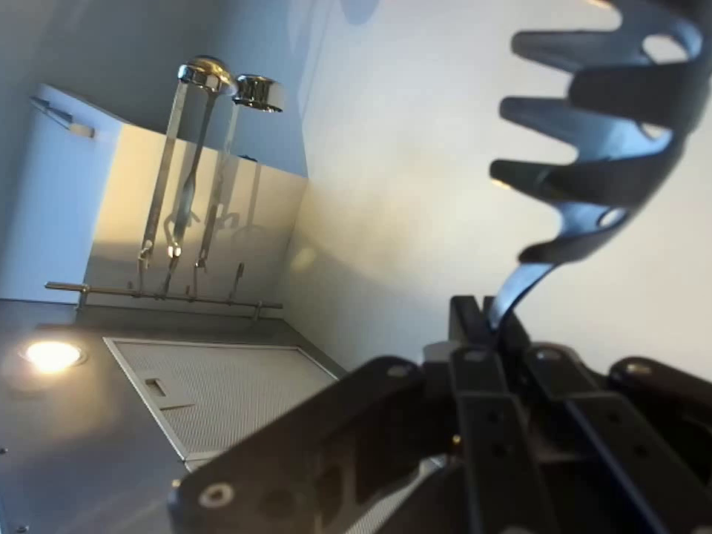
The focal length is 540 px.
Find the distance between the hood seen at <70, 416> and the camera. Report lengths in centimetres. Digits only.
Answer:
52.8
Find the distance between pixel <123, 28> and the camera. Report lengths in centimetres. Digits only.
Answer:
130.7
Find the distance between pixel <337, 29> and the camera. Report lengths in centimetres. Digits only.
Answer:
92.1
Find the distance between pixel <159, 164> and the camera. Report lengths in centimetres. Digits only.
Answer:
80.9
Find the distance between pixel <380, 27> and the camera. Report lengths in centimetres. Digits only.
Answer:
84.6
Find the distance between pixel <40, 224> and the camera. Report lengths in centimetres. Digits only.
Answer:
106.0
